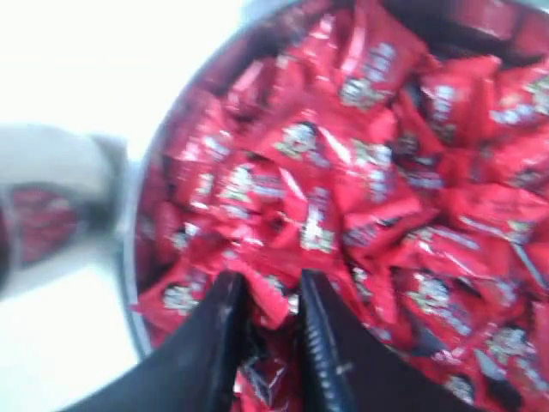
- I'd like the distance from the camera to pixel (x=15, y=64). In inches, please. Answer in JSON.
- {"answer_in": 8.9}
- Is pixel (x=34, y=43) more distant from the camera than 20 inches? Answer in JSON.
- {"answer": false}
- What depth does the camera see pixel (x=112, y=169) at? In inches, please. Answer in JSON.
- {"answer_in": 8.1}
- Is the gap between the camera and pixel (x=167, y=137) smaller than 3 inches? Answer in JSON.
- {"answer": false}
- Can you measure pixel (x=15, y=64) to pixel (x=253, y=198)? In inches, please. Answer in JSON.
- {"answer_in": 6.2}
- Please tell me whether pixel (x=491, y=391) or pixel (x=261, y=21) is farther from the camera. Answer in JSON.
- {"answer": "pixel (x=491, y=391)"}
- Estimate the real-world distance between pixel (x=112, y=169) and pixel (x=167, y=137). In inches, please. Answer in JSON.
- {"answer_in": 1.9}
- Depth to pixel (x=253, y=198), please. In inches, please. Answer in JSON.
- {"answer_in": 6.6}
